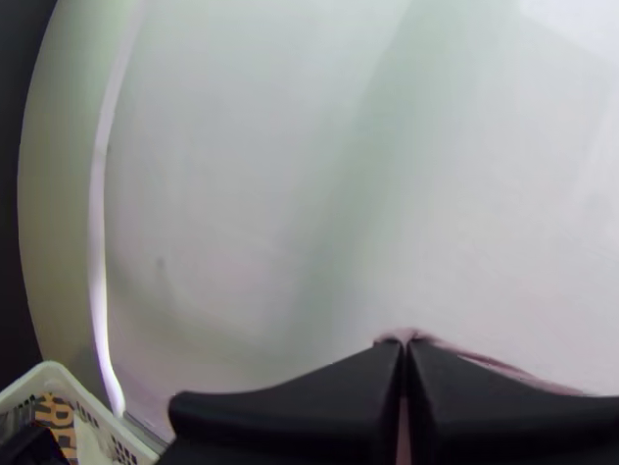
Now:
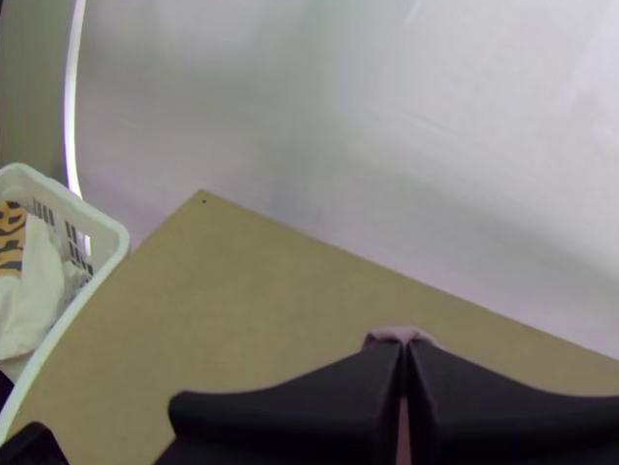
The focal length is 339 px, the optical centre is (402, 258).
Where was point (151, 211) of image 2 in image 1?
hidden
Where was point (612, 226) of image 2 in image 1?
hidden
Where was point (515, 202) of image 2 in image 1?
hidden
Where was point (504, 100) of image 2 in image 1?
hidden
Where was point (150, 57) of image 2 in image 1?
[168, 313]
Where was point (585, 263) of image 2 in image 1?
out of view
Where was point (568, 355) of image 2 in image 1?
out of view
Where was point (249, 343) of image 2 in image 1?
out of view
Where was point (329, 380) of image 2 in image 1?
on the gripper
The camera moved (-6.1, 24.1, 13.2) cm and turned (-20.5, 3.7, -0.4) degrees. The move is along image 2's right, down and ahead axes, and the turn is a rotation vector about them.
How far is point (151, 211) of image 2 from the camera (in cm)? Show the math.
Match in image 1: hidden, so can't triangulate
Estimated depth ≈ 54.3 cm
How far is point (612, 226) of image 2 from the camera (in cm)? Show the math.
Match in image 1: hidden, so can't triangulate
Estimated depth ≈ 52.0 cm
